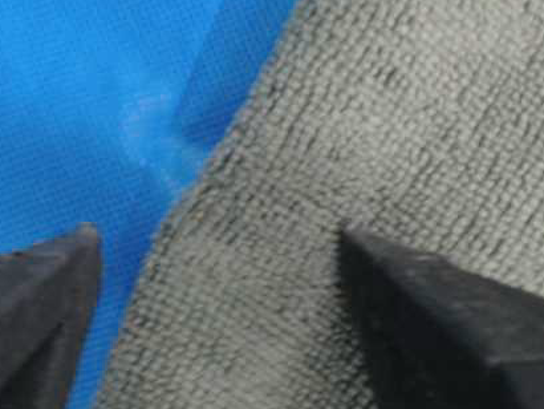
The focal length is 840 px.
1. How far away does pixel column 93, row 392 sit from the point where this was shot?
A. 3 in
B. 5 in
B.
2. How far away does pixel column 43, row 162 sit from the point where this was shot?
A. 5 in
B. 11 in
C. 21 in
A.
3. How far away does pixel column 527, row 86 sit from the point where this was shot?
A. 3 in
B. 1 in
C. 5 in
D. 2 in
C.
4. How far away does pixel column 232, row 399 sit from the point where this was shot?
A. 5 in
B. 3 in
A.
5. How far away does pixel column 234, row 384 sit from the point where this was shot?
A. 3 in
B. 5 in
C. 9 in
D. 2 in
B.
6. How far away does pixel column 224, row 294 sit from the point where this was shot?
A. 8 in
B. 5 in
B.
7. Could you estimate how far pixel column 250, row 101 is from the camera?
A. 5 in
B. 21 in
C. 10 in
A.
